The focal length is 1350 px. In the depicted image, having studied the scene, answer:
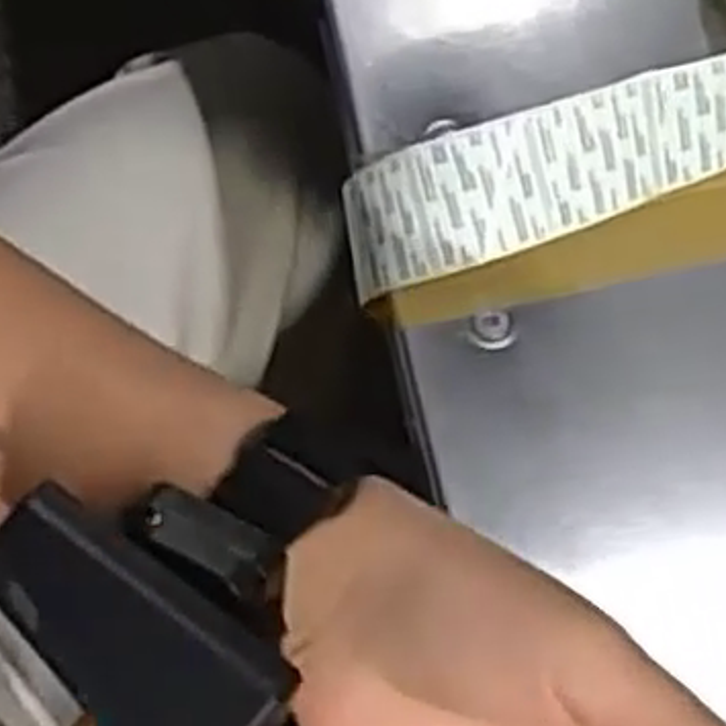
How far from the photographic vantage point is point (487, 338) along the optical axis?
1.338 feet

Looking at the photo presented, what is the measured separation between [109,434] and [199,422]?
22 millimetres

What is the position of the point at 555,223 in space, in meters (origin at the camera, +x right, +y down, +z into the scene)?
(0.058, -0.043, 0.410)

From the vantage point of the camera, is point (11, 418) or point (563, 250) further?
point (563, 250)

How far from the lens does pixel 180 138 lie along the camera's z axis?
58.0cm

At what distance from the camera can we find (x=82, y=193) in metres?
0.58

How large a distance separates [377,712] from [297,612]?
0.099ft

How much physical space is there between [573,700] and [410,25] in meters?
0.24

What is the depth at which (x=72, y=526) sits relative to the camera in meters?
0.28

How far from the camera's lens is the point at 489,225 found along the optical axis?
1.333 feet

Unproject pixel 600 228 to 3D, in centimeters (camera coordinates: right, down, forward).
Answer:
(7.3, -4.2, 41.3)

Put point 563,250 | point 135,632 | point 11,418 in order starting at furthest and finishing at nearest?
point 563,250
point 11,418
point 135,632

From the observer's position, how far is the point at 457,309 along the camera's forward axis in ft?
1.34

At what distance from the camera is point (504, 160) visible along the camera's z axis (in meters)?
0.40

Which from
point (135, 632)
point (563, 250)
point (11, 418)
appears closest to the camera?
point (135, 632)

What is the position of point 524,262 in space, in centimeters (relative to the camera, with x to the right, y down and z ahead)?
(4.9, -3.1, 41.0)

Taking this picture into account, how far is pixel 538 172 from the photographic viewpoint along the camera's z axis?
40.3cm

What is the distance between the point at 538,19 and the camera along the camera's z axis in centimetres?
44.6

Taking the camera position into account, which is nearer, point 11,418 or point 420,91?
point 11,418

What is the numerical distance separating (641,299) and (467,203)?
6.2 centimetres

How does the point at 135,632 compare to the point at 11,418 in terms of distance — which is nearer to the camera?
the point at 135,632

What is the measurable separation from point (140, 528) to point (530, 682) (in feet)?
0.29

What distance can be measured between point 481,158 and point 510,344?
0.06m
